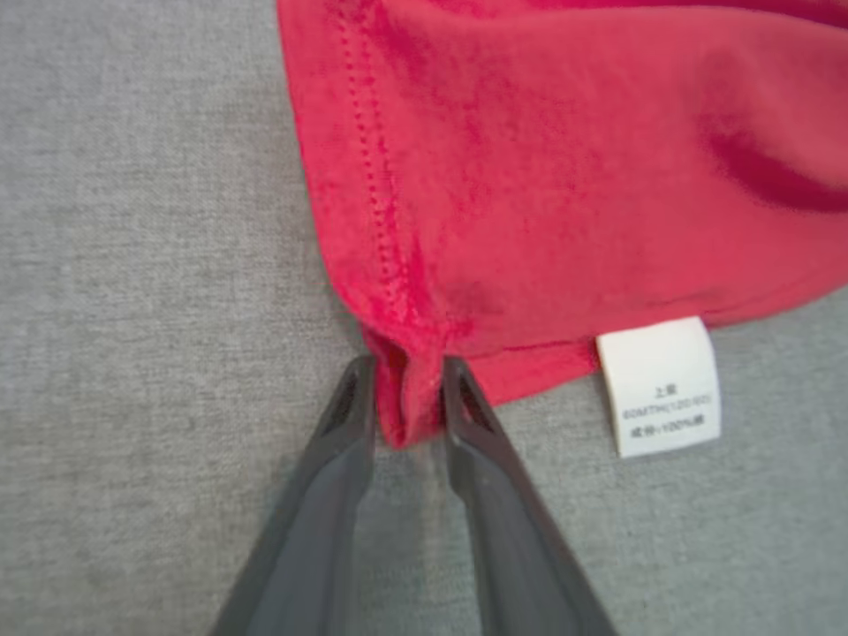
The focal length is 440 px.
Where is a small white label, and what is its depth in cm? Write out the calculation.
Position in the image: (662, 388)
Endpoints: (650, 326), (675, 450)
Size in pixels = sqrt((675 - 650)^2 + (450 - 326)^2) = 126 px
Physical size ≈ 3.1 cm
Distance = focal length * physical size / size in pixels = 440 * 3.1 / 126 = 10.8 cm
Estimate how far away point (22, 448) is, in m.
0.081
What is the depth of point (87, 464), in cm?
8.2
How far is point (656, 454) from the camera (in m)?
0.107
